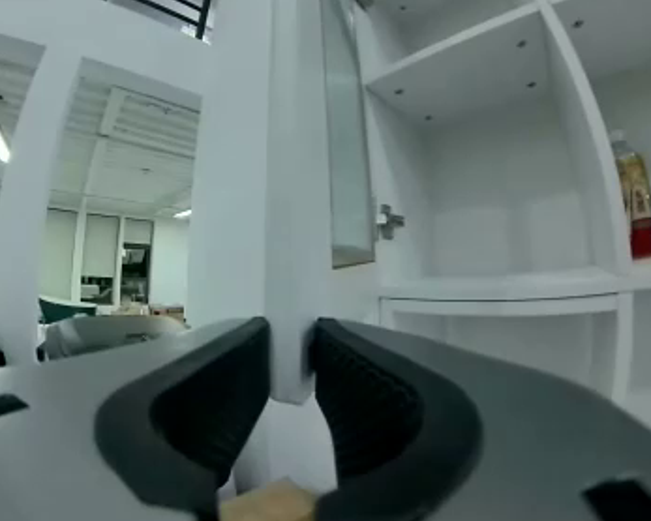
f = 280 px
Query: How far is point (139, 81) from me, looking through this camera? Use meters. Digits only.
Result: 1.266
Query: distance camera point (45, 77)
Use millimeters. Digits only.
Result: 827
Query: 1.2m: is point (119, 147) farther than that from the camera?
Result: Yes
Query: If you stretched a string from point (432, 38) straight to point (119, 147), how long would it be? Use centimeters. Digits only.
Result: 298.5
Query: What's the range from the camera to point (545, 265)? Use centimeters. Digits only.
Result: 43.7
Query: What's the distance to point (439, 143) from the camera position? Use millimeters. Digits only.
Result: 535
